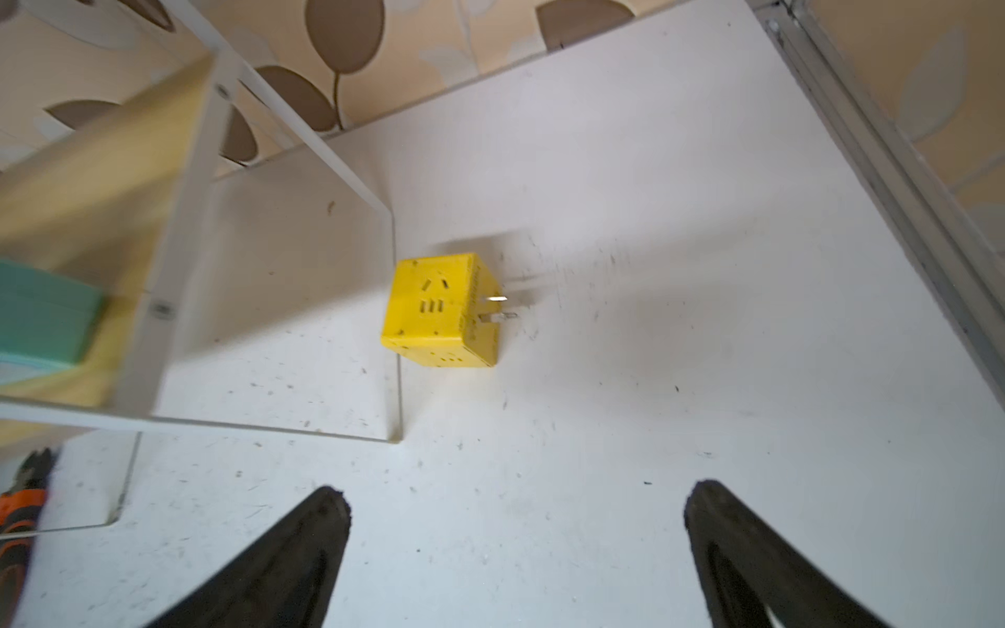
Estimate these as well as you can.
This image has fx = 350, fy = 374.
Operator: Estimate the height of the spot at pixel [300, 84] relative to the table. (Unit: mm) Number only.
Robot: 48
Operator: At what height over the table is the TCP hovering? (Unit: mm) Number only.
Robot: 133
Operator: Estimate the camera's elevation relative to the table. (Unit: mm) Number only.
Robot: 236
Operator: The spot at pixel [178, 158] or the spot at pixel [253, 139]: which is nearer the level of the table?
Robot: spot at pixel [253, 139]
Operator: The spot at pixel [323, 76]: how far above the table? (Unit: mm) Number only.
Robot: 45
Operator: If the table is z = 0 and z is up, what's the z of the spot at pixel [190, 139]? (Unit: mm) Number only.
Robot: 163
